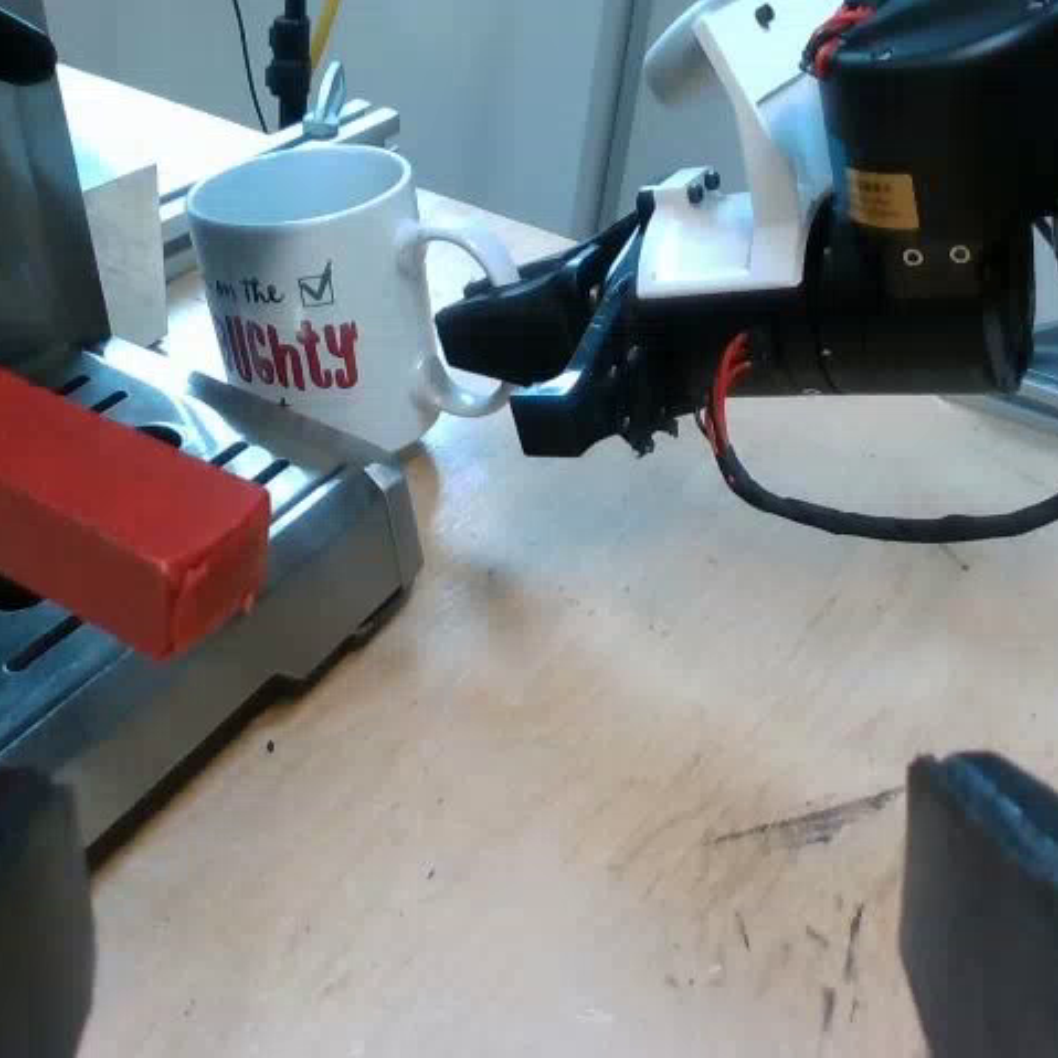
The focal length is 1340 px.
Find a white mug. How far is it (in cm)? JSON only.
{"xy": [312, 239], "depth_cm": 42.7}
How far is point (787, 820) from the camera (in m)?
0.390
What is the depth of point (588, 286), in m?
0.421
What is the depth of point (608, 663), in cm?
43.7
